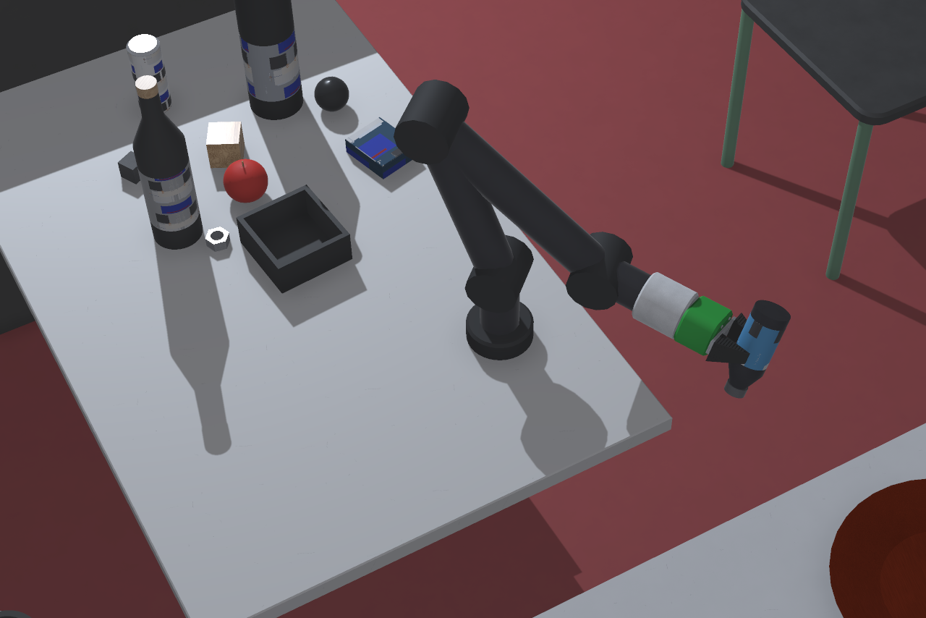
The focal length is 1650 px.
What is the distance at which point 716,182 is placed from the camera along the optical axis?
3.594m

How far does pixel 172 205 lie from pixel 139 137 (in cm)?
12.5

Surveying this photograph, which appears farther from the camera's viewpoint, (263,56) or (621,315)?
(621,315)

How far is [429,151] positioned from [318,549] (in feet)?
1.759

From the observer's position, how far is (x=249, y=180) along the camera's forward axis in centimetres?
252.8

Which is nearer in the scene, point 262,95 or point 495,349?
point 495,349

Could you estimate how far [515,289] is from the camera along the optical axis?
2.246 metres

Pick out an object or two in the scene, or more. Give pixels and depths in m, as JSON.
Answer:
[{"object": "can", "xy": [149, 64], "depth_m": 2.624}, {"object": "ball", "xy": [331, 94], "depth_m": 2.665}]

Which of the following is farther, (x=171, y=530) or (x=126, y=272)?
(x=126, y=272)

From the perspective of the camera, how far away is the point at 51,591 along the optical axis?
9.679ft

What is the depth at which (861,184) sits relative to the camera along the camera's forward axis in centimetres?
358.1

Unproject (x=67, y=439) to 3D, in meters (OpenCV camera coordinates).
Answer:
(-0.758, 0.250, 3.171)

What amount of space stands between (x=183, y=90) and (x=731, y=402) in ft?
3.971

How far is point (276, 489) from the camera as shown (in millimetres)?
2217

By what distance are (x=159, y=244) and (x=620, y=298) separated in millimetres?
728

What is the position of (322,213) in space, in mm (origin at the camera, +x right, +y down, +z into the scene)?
(-212, -143, 2493)

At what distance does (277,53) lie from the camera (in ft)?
8.516

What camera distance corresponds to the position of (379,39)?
12.901 feet
